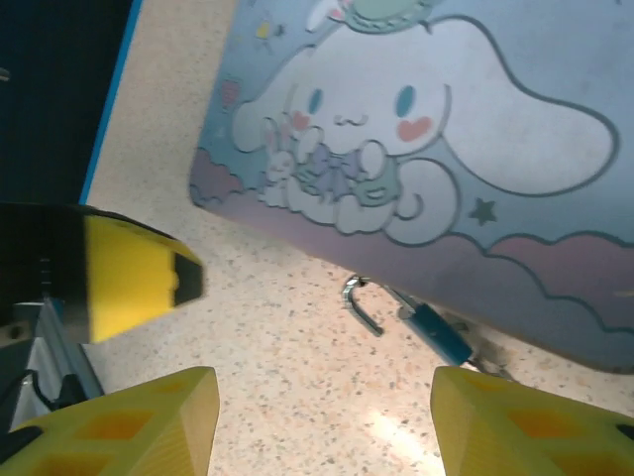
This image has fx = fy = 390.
For the padlock located at x=420, y=325 and pixel x=609, y=218, whose distance to the camera is larger?

the padlock located at x=420, y=325

Where along the depth axis is pixel x=350, y=169, counting from the camera? No need to be exact.

11 cm

Checking: how far is the cartoon tin located at x=475, y=149 from my camera right now? No need to be exact.

8 cm

Need depth of pixel x=210, y=216 from the camera. No need to be exact.

30 cm

Taking depth into account, what's the distance between the cartoon tin located at x=475, y=149 and pixel x=609, y=218? No need to be exact.

3 cm

What is the depth value of pixel x=372, y=275? No need to be exact.

10 cm

